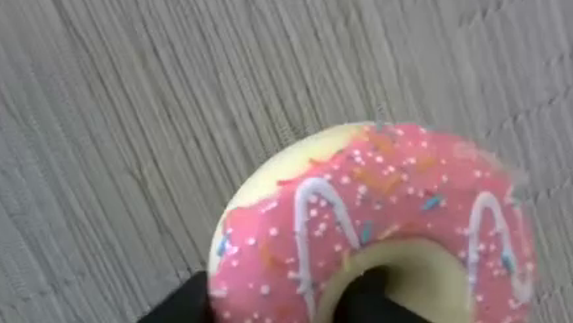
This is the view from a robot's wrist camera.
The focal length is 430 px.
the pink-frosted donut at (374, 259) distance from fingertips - 0.03 m
